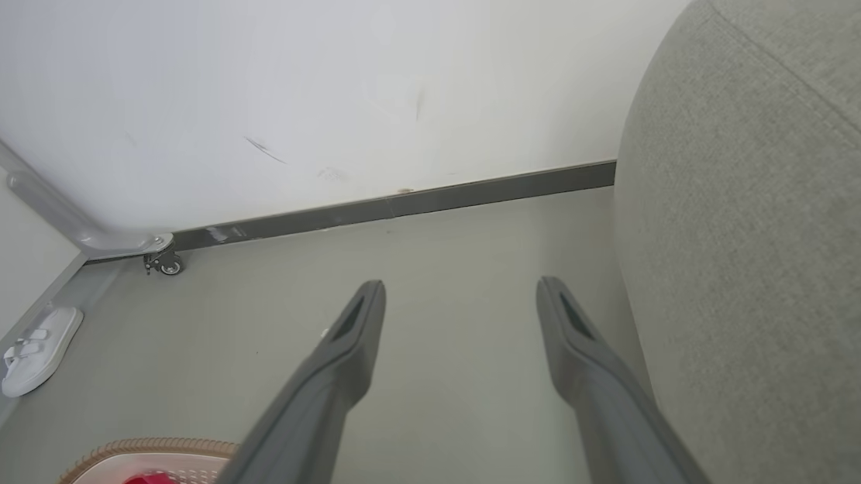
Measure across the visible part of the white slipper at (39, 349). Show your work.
True span: about 6.9 cm
Edges: (28, 337), (56, 368)
Apparent span = sqrt((56 - 28)^2 + (368 - 337)^2) = 42 px
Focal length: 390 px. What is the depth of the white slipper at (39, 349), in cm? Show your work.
Distance = focal length * true span / apparent span = 390 * 6.9 / 42 = 64.1 cm
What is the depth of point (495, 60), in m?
0.462
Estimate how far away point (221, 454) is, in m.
0.294
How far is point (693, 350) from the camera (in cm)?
19.0
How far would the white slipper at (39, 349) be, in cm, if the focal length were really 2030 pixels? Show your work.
Distance = focal length * true span / apparent span = 2030 * 6.9 / 42 = 333.5 cm
